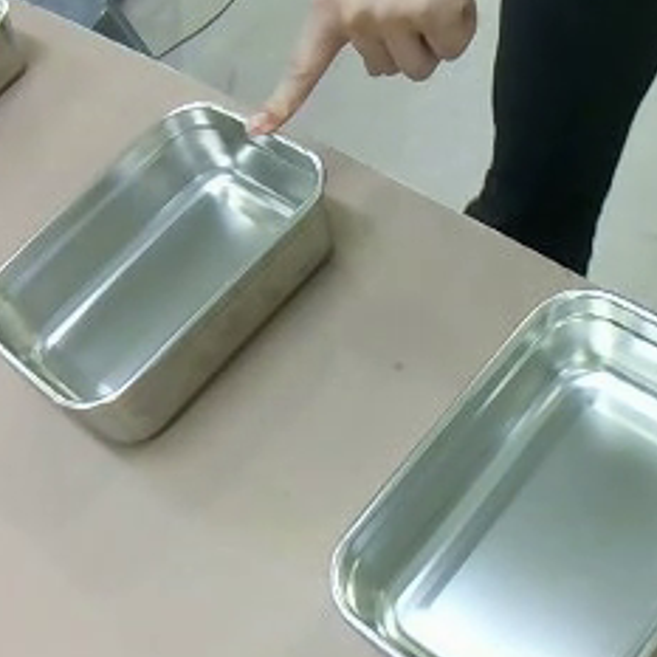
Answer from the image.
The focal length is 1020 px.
**Question:** Compute the real length of the pointed-at container. Round it.
**Answer:** 0.19 m.

**Question:** Camera distance of the pointed-at container? Round it.
**Answer:** 0.57 m.

